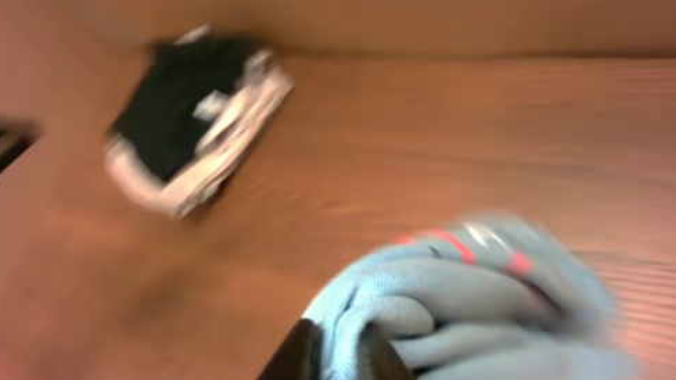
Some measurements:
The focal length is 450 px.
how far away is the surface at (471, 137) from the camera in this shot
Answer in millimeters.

I'd say 609 millimeters.

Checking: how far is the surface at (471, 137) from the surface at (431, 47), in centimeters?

Best guess: 16.0 centimeters.

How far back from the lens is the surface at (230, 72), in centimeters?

I'd say 70.9 centimeters.

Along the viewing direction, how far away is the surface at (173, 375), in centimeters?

Close to 65.2 centimeters.

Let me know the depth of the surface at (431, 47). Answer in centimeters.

Around 67.0 centimeters.

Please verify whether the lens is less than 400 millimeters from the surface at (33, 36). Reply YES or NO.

NO

